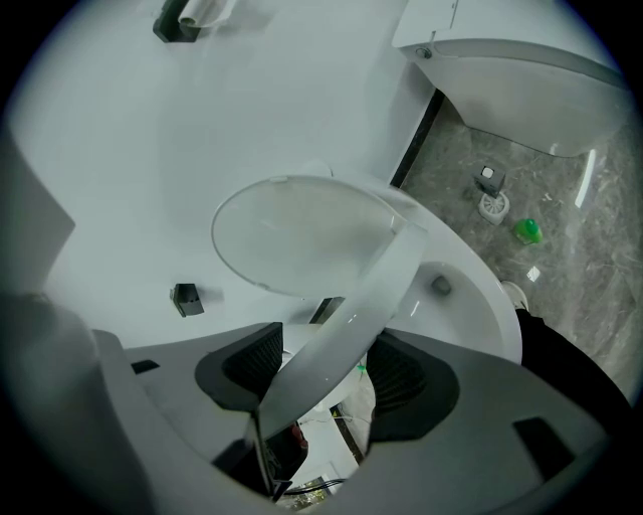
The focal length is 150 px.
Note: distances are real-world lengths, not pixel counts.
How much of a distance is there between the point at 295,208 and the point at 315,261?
15.2 cm

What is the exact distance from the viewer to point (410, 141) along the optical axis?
571 millimetres

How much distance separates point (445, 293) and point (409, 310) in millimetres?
162

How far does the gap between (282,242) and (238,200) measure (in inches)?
5.04

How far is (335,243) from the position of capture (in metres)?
0.365

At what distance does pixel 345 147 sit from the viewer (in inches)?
20.19

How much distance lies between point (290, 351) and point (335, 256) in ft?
2.680

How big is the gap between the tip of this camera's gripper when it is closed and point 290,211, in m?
0.234

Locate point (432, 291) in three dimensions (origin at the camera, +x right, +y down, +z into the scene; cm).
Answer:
(41.5, 13.9, 49.1)

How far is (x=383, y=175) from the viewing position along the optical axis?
0.664 m

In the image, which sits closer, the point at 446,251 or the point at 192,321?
the point at 446,251

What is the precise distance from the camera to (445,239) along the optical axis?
0.902 ft

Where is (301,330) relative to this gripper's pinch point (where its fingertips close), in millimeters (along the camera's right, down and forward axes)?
(-143, 506, 934)

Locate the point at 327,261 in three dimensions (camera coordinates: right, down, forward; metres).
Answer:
(0.012, 0.017, 0.396)

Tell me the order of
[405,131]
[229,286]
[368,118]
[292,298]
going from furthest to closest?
1. [292,298]
2. [229,286]
3. [405,131]
4. [368,118]

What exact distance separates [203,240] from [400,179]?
98.7 centimetres

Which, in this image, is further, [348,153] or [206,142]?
[348,153]

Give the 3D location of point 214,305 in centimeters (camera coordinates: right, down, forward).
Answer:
(-67.4, 31.9, 80.8)

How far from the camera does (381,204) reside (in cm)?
31.1

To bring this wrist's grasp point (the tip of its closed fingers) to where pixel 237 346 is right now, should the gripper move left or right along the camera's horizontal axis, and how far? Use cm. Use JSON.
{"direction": "left", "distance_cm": 3.0}

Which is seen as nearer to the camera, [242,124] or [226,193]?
[242,124]

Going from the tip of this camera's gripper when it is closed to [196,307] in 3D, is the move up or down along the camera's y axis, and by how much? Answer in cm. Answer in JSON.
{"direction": "down", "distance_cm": 22.2}

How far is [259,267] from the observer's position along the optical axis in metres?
0.362

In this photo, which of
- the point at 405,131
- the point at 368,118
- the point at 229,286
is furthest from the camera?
the point at 229,286

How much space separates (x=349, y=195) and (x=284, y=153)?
33.7 cm

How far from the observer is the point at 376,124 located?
0.477m

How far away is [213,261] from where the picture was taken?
0.619 m
